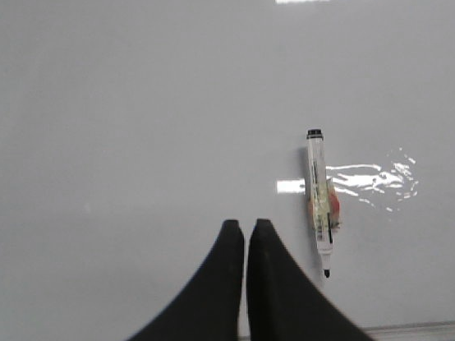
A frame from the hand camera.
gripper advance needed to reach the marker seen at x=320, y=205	229 millimeters
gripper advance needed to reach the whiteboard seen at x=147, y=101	307 millimeters
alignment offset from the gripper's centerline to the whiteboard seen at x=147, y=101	left 98 millimeters, down 43 millimeters
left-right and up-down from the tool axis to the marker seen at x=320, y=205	right 72 millimeters, down 121 millimeters
